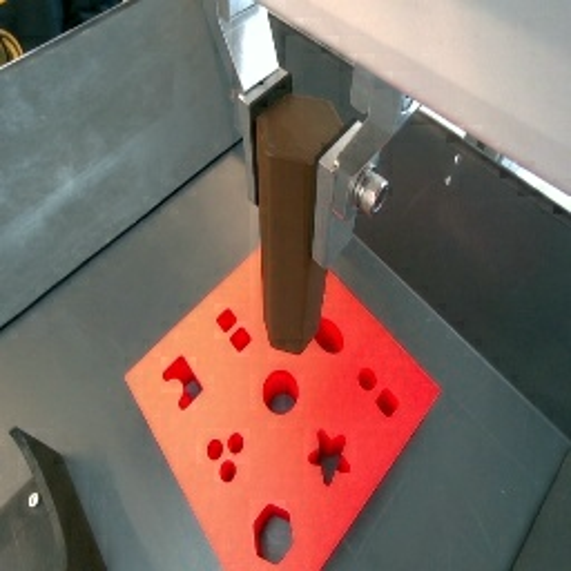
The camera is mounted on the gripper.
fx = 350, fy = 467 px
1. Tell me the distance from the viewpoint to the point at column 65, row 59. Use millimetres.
460 millimetres.
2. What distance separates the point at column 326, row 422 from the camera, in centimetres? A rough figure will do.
33 centimetres or so.
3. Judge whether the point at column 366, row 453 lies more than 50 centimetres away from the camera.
No.
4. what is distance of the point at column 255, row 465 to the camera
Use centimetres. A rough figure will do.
Its depth is about 32 centimetres.
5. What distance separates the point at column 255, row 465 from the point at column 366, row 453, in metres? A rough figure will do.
About 0.10 metres apart.
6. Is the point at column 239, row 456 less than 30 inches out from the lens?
Yes.
